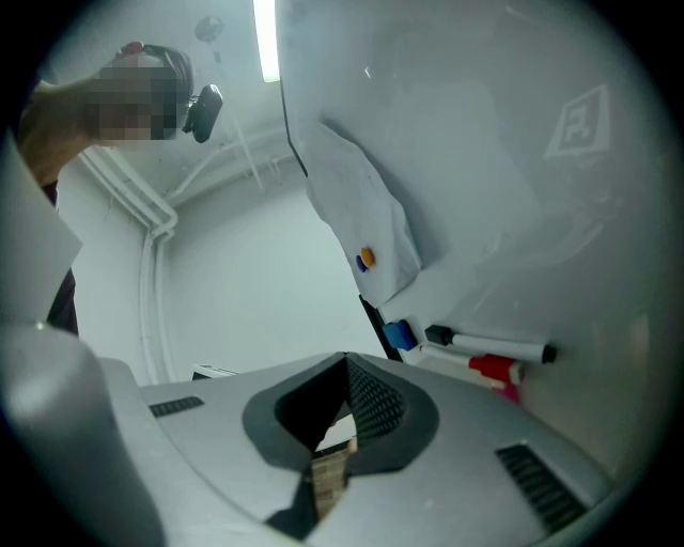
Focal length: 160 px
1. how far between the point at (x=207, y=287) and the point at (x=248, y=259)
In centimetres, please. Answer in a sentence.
The distance of the point at (x=207, y=287) from the point at (x=248, y=259) is about 52cm.
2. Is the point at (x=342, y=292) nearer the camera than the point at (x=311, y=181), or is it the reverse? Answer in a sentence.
Between the point at (x=342, y=292) and the point at (x=311, y=181), the one more in the foreground is the point at (x=311, y=181).
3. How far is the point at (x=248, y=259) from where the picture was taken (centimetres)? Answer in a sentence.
The estimated depth of the point at (x=248, y=259) from the camera is 150cm.
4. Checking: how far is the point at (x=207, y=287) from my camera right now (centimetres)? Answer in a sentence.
The point at (x=207, y=287) appears at a camera distance of 136cm.
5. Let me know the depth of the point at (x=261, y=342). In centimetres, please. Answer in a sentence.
The photo places the point at (x=261, y=342) at a depth of 125cm.
